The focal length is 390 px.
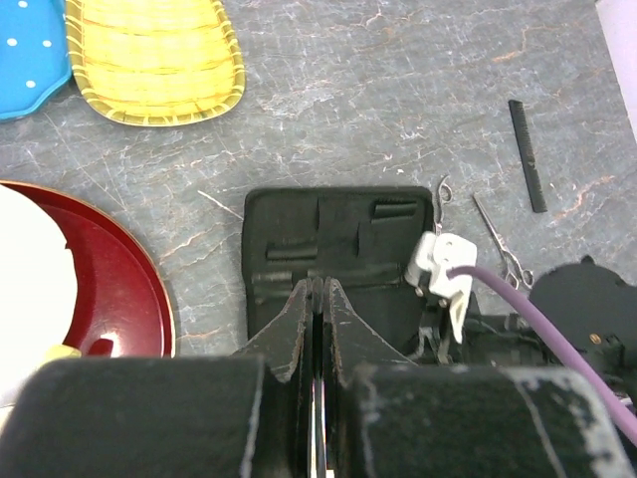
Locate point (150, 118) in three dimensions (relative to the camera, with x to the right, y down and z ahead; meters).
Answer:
(-0.175, -0.123, 0.390)

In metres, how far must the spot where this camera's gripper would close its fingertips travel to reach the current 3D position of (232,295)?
0.283

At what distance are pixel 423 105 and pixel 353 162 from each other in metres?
0.150

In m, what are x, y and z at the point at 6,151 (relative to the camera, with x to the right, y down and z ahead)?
(-0.306, -0.085, 0.372)

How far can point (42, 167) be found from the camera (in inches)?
14.91

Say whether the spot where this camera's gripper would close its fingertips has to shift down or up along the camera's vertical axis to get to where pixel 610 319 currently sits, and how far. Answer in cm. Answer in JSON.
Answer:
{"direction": "down", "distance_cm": 2.6}

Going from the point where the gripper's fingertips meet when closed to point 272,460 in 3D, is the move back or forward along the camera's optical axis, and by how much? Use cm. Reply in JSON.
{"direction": "back", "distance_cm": 9.9}

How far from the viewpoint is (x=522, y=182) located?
22.89 inches

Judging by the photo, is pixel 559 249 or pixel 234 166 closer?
pixel 234 166

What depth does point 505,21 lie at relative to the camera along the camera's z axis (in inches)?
25.41

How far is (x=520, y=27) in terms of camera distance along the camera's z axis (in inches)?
25.79

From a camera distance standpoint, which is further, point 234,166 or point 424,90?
point 424,90

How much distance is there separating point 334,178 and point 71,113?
0.956 ft

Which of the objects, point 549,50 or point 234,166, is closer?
point 234,166

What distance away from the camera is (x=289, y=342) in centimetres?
8.8

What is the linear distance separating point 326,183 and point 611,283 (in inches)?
12.32

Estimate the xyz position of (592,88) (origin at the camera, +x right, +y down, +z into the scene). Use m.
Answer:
(0.476, -0.270, 0.684)

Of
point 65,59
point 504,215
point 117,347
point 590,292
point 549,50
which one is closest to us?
point 590,292

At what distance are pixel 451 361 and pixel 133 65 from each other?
43.2 cm

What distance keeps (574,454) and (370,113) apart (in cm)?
52.4

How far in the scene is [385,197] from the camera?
45.5 cm

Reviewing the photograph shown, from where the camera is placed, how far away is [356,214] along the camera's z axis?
0.451 meters

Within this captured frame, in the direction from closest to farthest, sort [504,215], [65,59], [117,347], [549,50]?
[117,347] → [65,59] → [504,215] → [549,50]

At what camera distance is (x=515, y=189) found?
573 millimetres

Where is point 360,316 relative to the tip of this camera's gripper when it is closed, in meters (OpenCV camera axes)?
(0.042, 0.066, 0.289)

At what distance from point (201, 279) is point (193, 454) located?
0.395 metres

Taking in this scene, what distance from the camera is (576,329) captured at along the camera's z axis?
0.732 feet
